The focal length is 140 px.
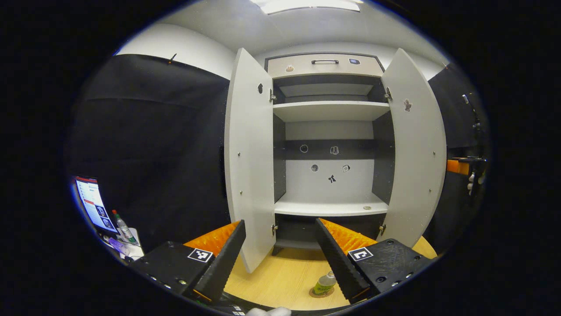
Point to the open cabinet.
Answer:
[330,144]

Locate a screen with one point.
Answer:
(91, 204)

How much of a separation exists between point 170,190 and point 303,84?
109.1cm

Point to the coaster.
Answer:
(314, 292)

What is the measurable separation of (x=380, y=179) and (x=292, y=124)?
569mm

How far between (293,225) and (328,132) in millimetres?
607

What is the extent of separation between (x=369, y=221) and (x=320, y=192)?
34.8cm

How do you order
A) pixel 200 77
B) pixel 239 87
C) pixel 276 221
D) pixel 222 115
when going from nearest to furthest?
pixel 239 87, pixel 276 221, pixel 200 77, pixel 222 115

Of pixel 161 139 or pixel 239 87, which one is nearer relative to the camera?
pixel 239 87

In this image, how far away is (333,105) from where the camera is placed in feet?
1.522

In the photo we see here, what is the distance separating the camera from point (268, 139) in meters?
0.479

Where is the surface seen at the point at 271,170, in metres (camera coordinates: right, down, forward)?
(-0.030, 0.046, 0.507)

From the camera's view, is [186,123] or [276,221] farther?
[186,123]

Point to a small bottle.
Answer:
[122,226]

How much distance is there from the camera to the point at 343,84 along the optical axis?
1.693ft

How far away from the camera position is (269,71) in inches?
20.37

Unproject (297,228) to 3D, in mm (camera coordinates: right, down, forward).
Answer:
(91, 412, 662)

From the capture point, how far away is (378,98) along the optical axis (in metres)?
0.459

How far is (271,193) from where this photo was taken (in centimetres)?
50.0

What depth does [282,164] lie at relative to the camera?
0.712 meters

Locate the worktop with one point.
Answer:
(280, 281)

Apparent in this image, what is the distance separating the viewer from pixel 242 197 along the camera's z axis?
0.325m
